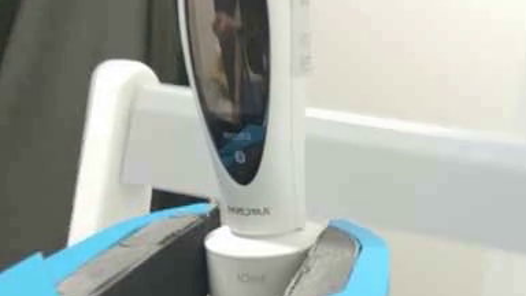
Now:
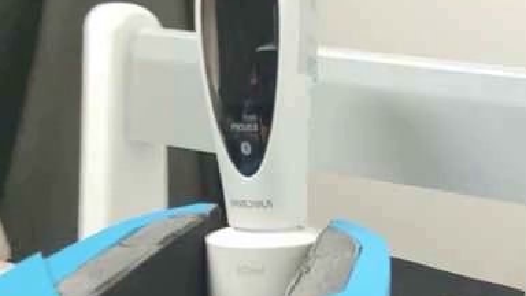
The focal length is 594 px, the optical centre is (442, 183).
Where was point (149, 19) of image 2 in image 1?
[151, 76]
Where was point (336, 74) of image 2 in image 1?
[324, 130]
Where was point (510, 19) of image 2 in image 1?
[459, 109]
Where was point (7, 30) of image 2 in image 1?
out of view
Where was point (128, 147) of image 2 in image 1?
[119, 189]
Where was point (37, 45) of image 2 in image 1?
out of view
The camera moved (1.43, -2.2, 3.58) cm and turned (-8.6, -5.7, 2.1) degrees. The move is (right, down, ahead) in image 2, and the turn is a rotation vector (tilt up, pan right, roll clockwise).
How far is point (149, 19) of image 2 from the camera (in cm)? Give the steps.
Match in image 1: (151, 76)
Lens distortion: small
Corrected for the turn = (151, 76) rotated by (8.6, 5.7, -2.1) degrees = (207, -3)
Parallax in x = 207 - 149 = 58 px
Pixels from centre = 207 - 442 = -235 px
Depth = (focal length · move right - pixels from centre · move ahead) / parallax = (594 · 1.43 - (-235) · 3.58) / 58 = (849.42 - (-841.3)) / 58 = 1690.72 / 58 = 29.2 cm
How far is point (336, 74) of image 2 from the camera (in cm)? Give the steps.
Match in image 1: (324, 130)
Lens distortion: small
Corrected for the turn = (324, 130) rotated by (8.6, 5.7, -2.1) degrees = (379, 43)
Parallax in x = 379 - 336 = 43 px
Pixels from centre = 379 - 442 = -63 px
Depth = (focal length · move right - pixels from centre · move ahead) / parallax = (594 · 1.43 - (-63) · 3.58) / 43 = (849.42 - (-225.54)) / 43 = 1074.96 / 43 = 25.0 cm
